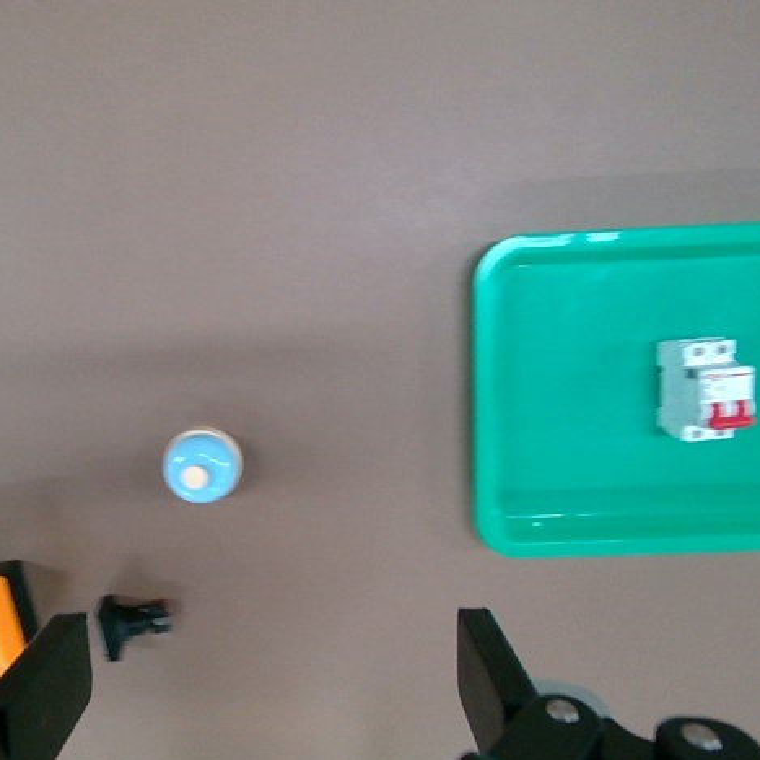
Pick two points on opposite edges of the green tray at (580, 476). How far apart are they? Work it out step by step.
Actual size ≈ 27.0 cm
Endpoints: (649, 227), (657, 553)
Size in pixels = √((657 − 649)² + (553 − 227)²) = 326 px
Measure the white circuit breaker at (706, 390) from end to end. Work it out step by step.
Actual size ≈ 7.6 cm
Endpoints: (706, 339), (706, 440)
Size in pixels = 440 − 339 = 101 px
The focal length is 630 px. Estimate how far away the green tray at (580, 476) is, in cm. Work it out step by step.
Distance from the camera = focal length × actual size / size in pixels = 630 × 27.0 / 326 = 52.2 cm
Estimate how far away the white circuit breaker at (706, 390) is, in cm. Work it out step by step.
Distance from the camera = focal length × actual size / size in pixels = 630 × 7.6 / 101 = 47.4 cm
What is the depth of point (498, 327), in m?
0.516
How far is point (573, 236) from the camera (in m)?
0.479
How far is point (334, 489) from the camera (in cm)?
55.2
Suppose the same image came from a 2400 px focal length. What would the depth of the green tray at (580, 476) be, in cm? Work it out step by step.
Distance from the camera = focal length × actual size / size in pixels = 2400 × 27.0 / 326 = 198.8 cm
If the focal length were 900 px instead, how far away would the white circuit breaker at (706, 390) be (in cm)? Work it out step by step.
Distance from the camera = focal length × actual size / size in pixels = 900 × 7.6 / 101 = 67.7 cm
